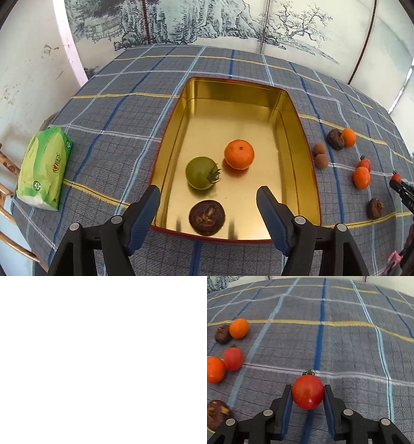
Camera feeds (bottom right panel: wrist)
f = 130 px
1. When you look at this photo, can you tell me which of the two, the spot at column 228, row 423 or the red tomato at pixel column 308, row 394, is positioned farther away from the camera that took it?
red tomato at pixel column 308, row 394
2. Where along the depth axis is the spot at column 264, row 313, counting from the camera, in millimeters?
258
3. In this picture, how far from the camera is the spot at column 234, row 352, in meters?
0.155
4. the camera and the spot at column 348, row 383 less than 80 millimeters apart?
no
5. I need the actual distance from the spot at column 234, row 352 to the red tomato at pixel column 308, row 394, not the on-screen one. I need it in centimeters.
12.5
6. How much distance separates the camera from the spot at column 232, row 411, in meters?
0.128
